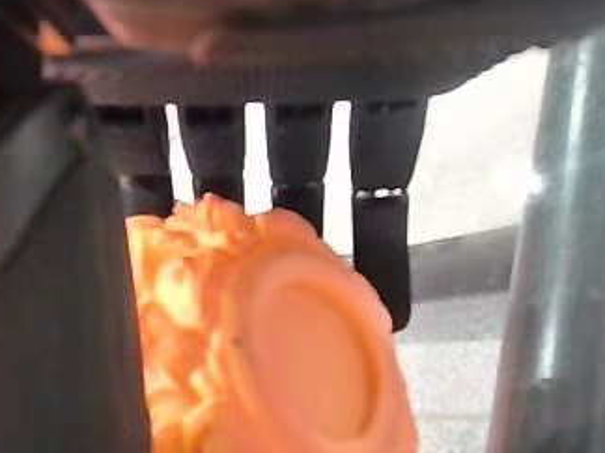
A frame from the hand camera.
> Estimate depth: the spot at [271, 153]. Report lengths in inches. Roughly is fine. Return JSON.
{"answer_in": 5}
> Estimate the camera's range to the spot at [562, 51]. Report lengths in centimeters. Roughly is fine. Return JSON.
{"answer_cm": 26}
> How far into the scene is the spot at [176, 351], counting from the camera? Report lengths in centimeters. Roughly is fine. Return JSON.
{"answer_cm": 10}
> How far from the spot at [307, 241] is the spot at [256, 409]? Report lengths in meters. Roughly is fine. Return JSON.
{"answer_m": 0.04}
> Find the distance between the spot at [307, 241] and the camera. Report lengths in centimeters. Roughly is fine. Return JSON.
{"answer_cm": 12}
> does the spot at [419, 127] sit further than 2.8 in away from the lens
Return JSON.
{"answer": true}
